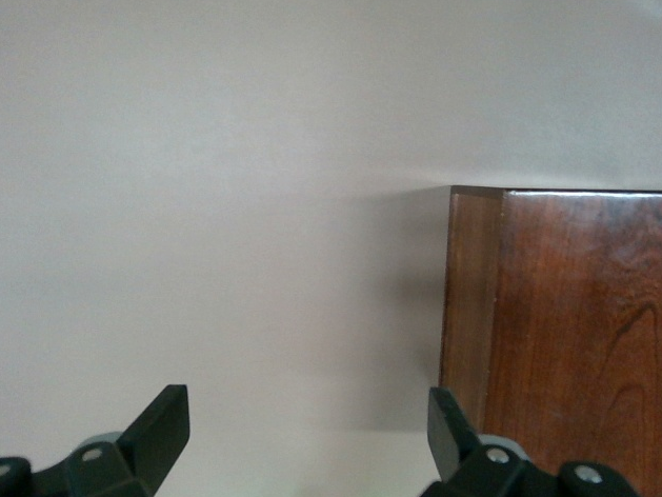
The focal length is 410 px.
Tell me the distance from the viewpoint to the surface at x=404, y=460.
69.2 cm

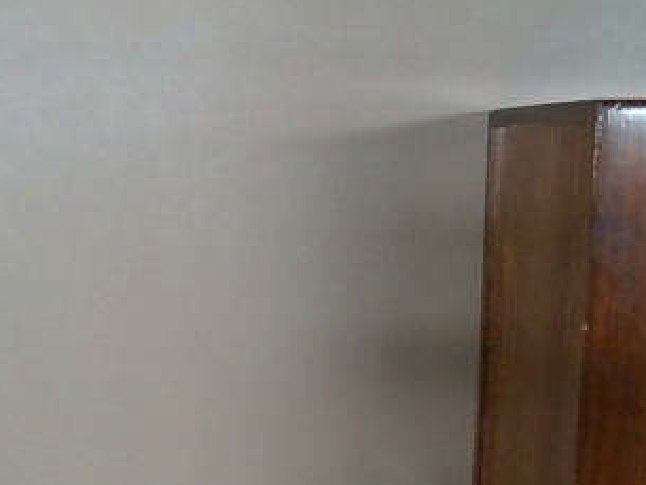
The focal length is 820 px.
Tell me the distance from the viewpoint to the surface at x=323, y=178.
62.6 cm

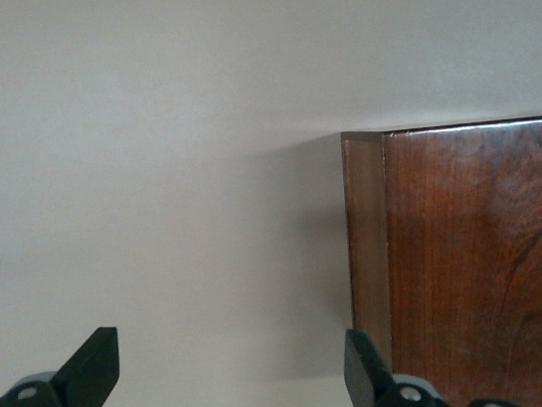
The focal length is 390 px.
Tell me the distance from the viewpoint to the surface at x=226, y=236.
62.2 cm

